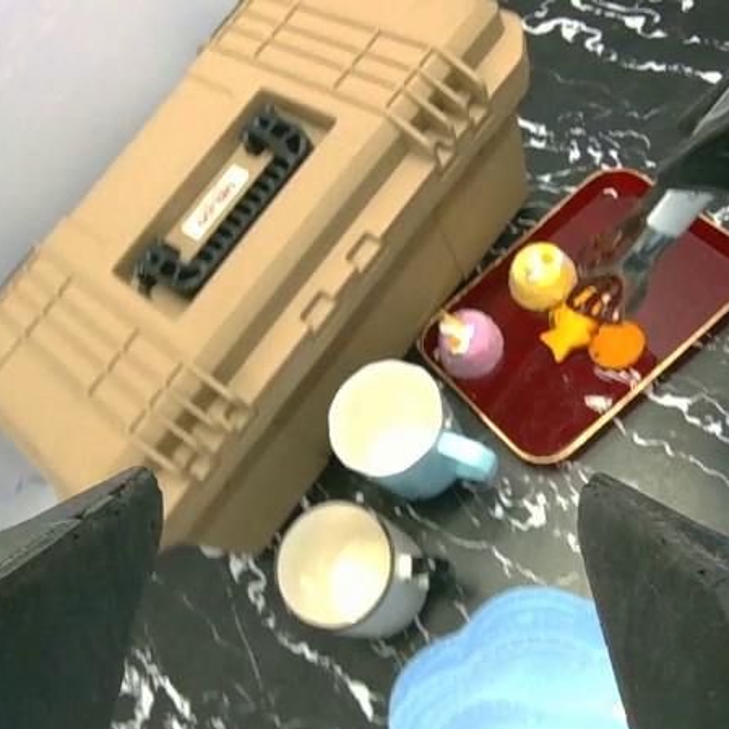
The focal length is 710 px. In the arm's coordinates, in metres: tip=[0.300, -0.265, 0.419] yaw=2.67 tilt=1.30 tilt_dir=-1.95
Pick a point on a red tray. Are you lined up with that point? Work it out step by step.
Red tray: at (546, 405)
Spot straight below the gripper: (551, 634)
Offset right in the image: about 0.012 m
Offset up in the image: about 0.175 m
Image right, in the arm's axes = (cos(yaw), sin(yaw)) = (cos(2.67), sin(2.67)) = (-0.891, 0.454)
Image up, in the arm's axes = (-sin(yaw), cos(yaw)) = (-0.454, -0.891)
Move = offset right * image right + offset up * image up = 0.012 * (-0.891, 0.454) + 0.175 * (-0.454, -0.891) = (-0.090, -0.150) m
New position = tip + move = (0.300, -0.265) + (-0.090, -0.150) = (0.210, -0.415) m
Length of the move = sqrt((-0.090)^2 + (-0.150)^2) = 0.175 m
Lined up (within 0.02 m)? 0.175 >= 0.02, so no
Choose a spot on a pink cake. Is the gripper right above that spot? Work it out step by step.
Pink cake: at (470, 349)
Spot straight below the gripper: (551, 634)
Offset right in the image: about -0.042 m
Offset up in the image: about 0.219 m
Image right, in the arm's axes = (cos(yaw), sin(yaw)) = (cos(2.67), sin(2.67)) = (-0.891, 0.454)
Image up, in the arm's axes = (-sin(yaw), cos(yaw)) = (-0.454, -0.891)
Move = offset right * image right + offset up * image up = -0.042 * (-0.891, 0.454) + 0.219 * (-0.454, -0.891) = (-0.062, -0.214) m
New position = tip + move = (0.300, -0.265) + (-0.062, -0.214) = (0.238, -0.479) m
Length of the move = sqrt((-0.062)^2 + (-0.214)^2) = 0.223 m
Lined up (within 0.02 m)? 0.223 >= 0.02, so no
